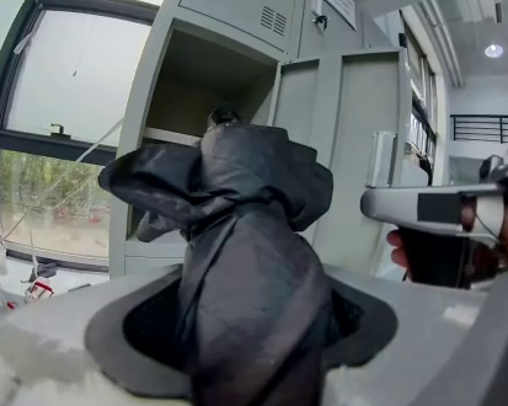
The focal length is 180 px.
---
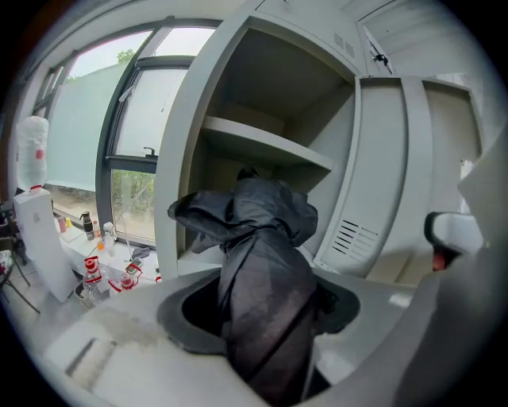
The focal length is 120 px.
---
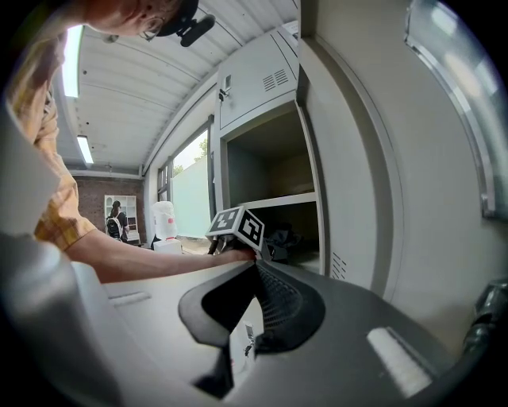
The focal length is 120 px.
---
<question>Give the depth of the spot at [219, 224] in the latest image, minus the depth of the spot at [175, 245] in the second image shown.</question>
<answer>0.085 m.</answer>
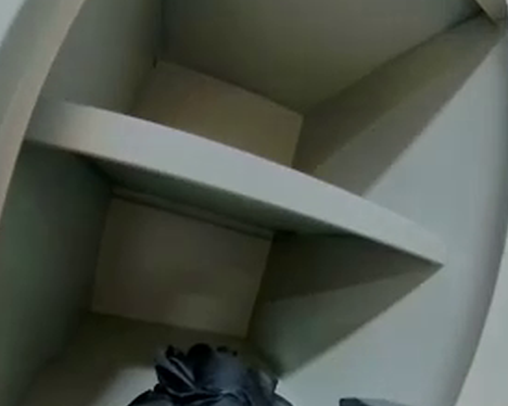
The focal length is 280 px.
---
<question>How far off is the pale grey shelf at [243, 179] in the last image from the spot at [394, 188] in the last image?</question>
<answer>Around 0.198 m.</answer>
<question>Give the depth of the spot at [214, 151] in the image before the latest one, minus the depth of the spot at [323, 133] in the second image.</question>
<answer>0.088 m.</answer>
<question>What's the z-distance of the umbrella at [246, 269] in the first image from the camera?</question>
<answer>Around 0.079 m.</answer>
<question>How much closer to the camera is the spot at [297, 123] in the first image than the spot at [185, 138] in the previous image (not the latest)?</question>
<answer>1.593 m.</answer>
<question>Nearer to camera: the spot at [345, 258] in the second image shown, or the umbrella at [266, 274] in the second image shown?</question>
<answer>The umbrella at [266, 274] in the second image shown.</answer>
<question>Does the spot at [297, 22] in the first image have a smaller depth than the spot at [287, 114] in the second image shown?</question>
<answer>Yes.</answer>
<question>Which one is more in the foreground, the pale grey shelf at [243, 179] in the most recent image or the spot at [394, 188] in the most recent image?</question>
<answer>The pale grey shelf at [243, 179] in the most recent image.</answer>
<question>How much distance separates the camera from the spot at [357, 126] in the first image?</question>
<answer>Around 0.271 m.</answer>
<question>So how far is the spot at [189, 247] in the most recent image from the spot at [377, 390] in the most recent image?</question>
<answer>Around 0.345 m.</answer>
